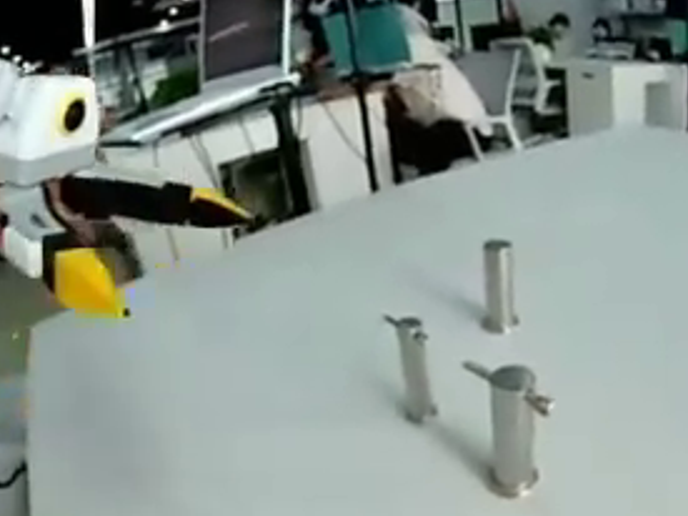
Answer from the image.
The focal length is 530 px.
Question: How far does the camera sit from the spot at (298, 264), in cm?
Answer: About 54.7cm

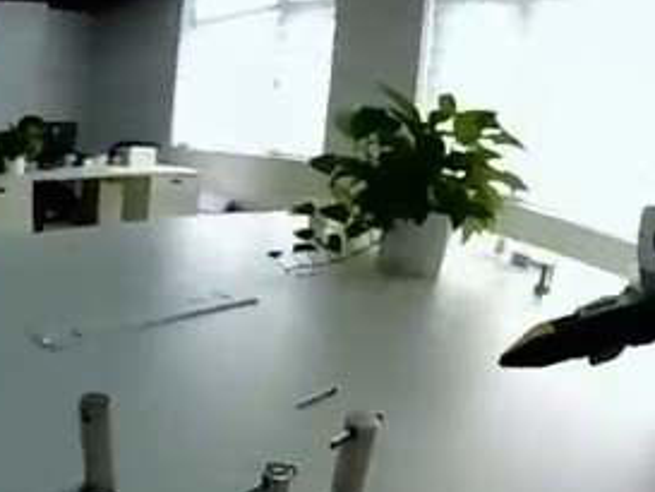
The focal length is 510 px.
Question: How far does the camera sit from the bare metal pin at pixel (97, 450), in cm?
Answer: About 24.3cm

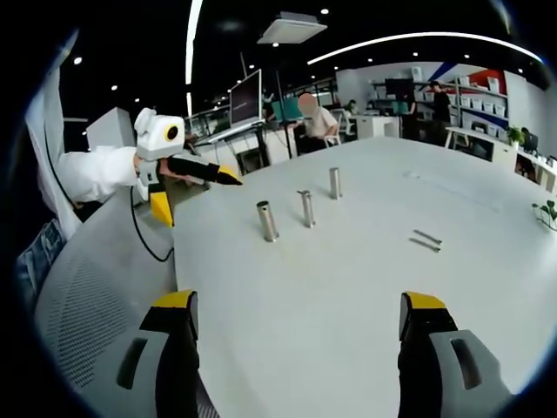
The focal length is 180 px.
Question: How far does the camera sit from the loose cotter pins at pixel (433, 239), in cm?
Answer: About 21.6cm

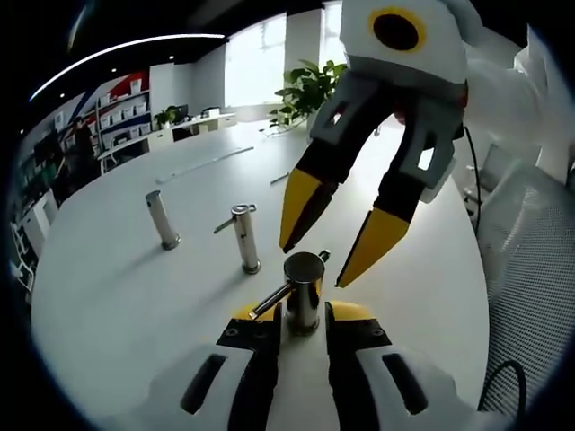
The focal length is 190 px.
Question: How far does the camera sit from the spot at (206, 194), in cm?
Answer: About 28.4cm

